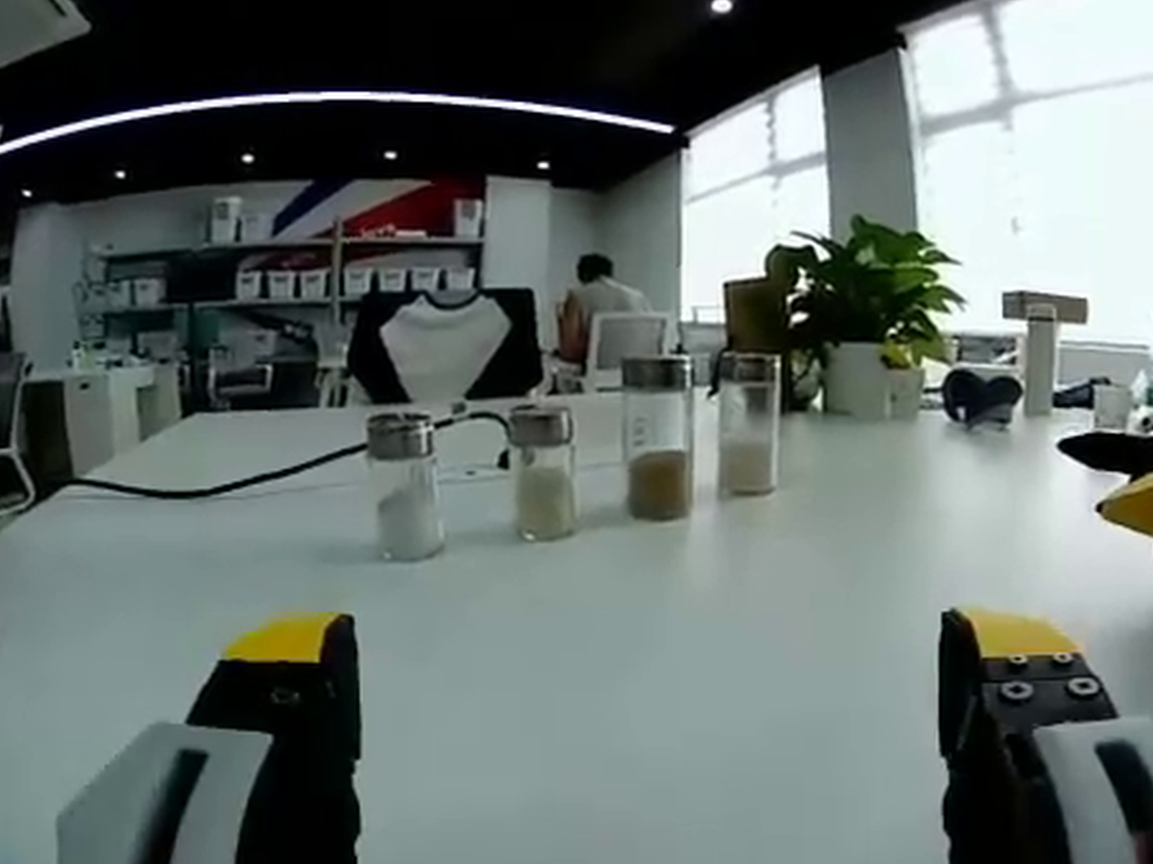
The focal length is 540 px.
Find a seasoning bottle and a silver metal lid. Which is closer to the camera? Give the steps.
Seasoning bottle: at (654, 381), depth ≈ 38.7 cm
Silver metal lid: at (399, 437), depth ≈ 29.3 cm
Depths: 29.3 < 38.7
Closer: silver metal lid
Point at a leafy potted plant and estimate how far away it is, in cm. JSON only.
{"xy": [866, 296], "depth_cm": 87.9}
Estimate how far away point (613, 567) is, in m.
0.313
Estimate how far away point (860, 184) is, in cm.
269.9
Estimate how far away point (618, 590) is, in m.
0.281
